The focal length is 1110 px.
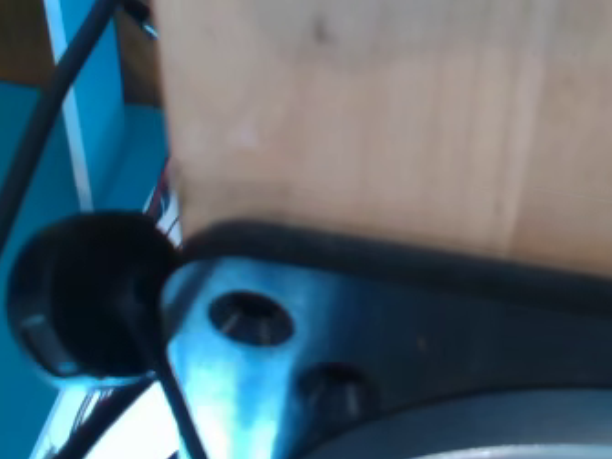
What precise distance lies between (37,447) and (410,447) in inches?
41.49

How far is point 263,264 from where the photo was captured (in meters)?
0.146

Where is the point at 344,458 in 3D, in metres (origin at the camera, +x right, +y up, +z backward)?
(0.005, -0.030, -0.151)

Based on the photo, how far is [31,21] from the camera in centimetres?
131.4

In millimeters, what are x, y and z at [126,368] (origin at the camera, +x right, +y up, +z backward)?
(-26, -20, -165)

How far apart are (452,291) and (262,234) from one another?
0.026m

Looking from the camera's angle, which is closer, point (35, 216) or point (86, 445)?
point (86, 445)

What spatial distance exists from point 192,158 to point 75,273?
0.031 meters

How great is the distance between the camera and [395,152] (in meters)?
0.133

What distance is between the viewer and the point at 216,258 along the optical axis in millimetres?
148

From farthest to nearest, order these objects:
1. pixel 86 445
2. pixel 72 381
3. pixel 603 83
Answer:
pixel 86 445
pixel 72 381
pixel 603 83

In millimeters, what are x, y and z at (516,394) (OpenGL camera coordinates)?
(27, -21, -141)

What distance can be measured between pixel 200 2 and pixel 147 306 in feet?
0.179

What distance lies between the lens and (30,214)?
1.291m

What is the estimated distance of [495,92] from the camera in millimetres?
123

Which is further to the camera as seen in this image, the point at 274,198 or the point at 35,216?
the point at 35,216

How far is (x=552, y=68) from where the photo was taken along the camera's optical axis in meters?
0.119

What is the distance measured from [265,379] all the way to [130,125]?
4.081ft

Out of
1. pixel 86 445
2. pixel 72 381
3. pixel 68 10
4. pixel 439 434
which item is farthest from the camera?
pixel 68 10

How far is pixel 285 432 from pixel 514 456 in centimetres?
4.3

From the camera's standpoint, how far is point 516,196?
134 mm

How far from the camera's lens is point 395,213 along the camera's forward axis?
0.141m

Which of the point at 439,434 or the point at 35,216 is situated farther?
the point at 35,216
